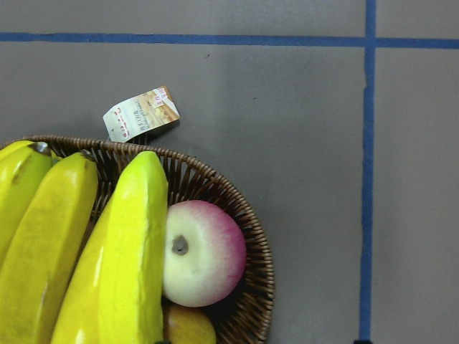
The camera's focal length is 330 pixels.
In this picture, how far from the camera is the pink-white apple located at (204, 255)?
roughly 9.2 inches
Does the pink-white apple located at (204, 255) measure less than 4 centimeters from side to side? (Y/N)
N
